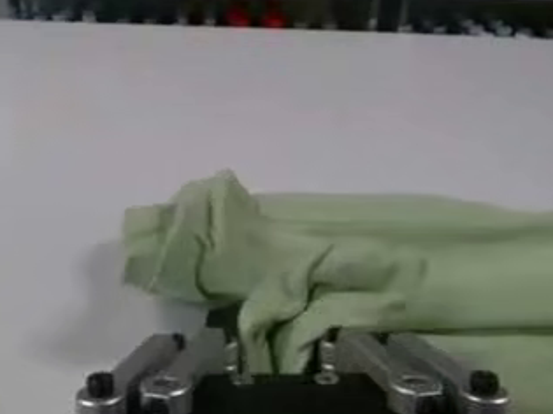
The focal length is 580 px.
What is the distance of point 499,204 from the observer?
34.8cm

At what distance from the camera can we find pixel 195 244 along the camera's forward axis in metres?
0.269

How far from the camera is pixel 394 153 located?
0.391 meters

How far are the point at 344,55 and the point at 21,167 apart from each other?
310 mm

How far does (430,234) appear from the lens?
1.026ft

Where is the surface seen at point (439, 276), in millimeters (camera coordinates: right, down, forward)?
(77, 33, 284)

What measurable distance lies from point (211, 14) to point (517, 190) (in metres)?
1.231

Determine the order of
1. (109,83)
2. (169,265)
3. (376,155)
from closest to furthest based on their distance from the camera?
(169,265)
(376,155)
(109,83)

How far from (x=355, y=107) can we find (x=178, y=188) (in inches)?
6.80

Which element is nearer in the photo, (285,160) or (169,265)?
(169,265)

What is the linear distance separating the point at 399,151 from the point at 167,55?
240 millimetres

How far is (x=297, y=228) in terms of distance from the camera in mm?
303

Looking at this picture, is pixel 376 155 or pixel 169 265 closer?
pixel 169 265

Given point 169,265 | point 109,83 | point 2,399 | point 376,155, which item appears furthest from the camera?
point 109,83

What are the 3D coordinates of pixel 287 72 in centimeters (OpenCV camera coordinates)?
(0.8, -11.5, 49.4)

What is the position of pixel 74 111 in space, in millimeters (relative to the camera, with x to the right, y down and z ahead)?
(-149, -70, 415)

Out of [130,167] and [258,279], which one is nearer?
[258,279]

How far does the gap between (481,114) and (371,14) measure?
2.702 feet

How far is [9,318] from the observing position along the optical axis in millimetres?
245

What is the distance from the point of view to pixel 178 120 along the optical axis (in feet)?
1.355

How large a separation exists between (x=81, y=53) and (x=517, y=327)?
0.419m

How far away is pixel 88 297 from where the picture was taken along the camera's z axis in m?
0.260

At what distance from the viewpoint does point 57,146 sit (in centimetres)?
37.2
